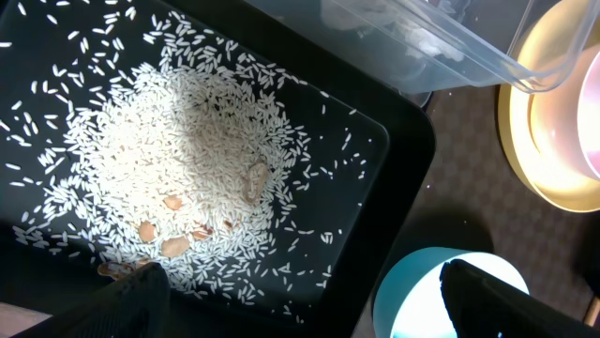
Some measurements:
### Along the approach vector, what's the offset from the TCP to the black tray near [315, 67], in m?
0.135 m.

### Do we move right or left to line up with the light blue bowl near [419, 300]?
Easy: right.

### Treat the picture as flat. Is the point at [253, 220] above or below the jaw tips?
In the picture, the point at [253, 220] is above the jaw tips.

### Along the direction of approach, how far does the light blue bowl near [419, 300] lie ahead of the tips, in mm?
108 mm in the pointing direction.

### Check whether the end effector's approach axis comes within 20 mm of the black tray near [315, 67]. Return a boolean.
False

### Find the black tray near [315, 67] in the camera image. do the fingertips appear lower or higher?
The fingertips are lower in the camera image.

